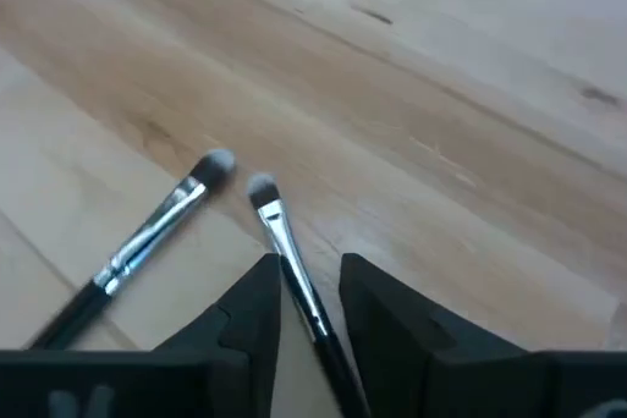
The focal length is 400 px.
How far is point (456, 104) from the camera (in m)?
0.119
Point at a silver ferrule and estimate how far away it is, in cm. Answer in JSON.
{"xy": [190, 193], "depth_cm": 12.3}
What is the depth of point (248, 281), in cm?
8.7
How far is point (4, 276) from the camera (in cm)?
12.1
